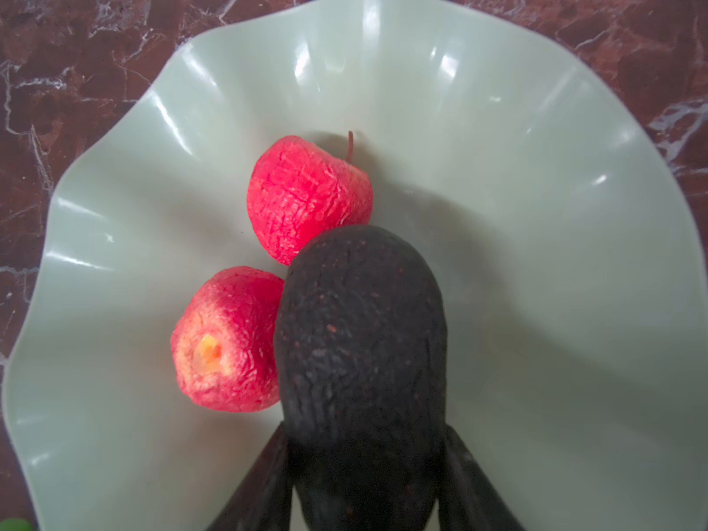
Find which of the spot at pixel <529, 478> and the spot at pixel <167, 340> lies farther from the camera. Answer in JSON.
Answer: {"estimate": "spot at pixel <167, 340>"}
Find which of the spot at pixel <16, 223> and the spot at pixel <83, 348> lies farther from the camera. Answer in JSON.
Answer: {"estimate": "spot at pixel <16, 223>"}
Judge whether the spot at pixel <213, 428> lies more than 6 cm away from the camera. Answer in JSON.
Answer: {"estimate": true}
